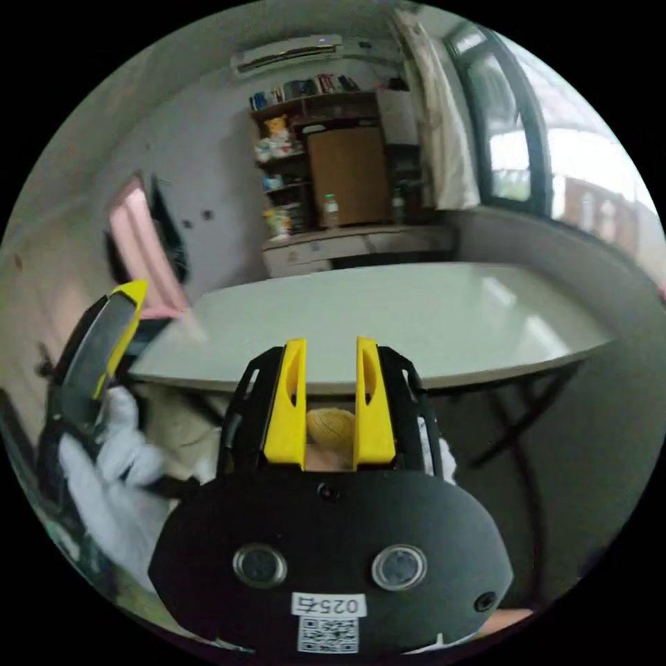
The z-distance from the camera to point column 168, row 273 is 1.97 m.
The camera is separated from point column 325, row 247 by 1.30 m.
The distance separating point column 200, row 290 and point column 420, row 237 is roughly 2.48 m.
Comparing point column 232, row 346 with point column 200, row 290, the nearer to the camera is point column 232, row 346.
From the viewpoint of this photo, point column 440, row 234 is 1.16 m away.
